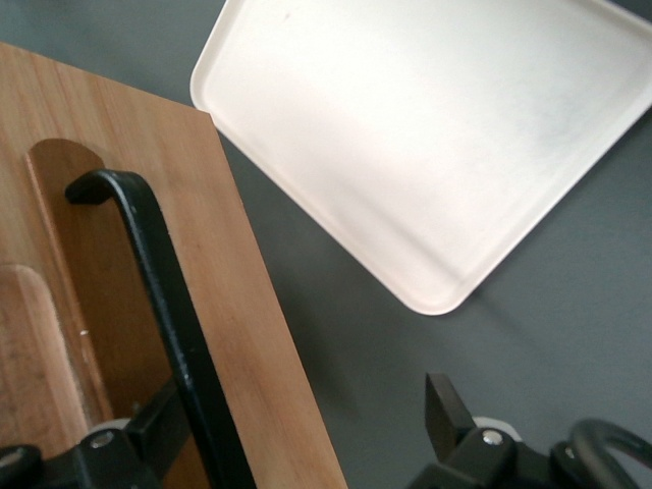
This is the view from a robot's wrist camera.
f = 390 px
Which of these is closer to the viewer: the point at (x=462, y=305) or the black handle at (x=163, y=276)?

The black handle at (x=163, y=276)

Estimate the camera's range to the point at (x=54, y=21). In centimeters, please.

56.6 cm

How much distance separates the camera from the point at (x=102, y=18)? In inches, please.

20.6 in

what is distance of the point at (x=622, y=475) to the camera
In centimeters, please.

8.2 cm

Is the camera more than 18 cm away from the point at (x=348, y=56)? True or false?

True

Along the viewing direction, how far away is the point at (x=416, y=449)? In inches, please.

15.0 in

